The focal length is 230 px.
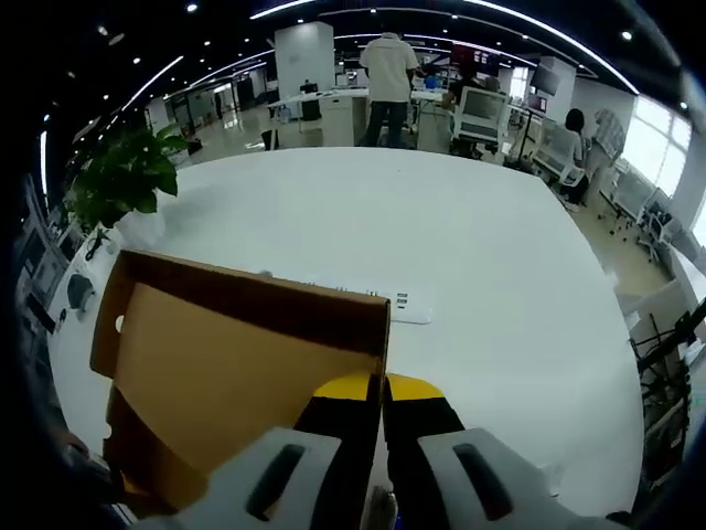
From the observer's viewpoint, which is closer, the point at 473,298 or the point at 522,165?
the point at 473,298

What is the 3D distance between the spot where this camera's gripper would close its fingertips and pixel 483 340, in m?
0.198

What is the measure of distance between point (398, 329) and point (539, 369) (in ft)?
0.681

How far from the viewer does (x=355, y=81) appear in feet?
12.425

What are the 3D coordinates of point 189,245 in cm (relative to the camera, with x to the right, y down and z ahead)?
(-40.3, -5.4, 40.1)

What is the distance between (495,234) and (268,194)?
52.1 cm

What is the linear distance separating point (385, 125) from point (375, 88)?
18.74 inches

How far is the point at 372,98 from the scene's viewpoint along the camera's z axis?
184.5 cm

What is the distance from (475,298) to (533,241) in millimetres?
231

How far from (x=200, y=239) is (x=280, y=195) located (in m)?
0.217

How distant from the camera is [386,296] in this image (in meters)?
0.317

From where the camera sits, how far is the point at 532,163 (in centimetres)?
232.9

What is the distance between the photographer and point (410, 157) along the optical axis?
2.141ft

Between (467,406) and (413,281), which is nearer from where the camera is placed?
(467,406)

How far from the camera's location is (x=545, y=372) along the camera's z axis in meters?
0.226

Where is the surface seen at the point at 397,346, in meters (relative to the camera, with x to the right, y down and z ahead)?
(0.033, 0.092, 0.269)

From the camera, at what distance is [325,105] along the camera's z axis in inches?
89.81

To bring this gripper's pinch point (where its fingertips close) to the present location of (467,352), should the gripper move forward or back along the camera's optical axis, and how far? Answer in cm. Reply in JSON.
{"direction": "forward", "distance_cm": 13.0}

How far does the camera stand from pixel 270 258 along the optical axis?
36.7cm

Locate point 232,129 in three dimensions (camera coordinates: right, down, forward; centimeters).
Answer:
(-335.5, -339.7, 415.3)

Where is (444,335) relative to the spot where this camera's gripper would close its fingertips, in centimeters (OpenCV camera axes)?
(8.1, 2.7, 14.9)

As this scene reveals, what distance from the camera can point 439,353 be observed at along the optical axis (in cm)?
26.0

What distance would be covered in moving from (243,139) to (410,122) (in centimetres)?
325.6

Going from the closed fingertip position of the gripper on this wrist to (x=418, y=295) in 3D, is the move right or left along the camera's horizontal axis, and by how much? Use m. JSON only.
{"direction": "right", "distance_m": 0.055}

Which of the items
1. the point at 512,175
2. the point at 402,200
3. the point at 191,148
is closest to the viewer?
the point at 402,200

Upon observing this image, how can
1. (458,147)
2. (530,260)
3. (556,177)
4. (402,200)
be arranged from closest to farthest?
1. (530,260)
2. (402,200)
3. (556,177)
4. (458,147)

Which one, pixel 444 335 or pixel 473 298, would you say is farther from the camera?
pixel 473 298
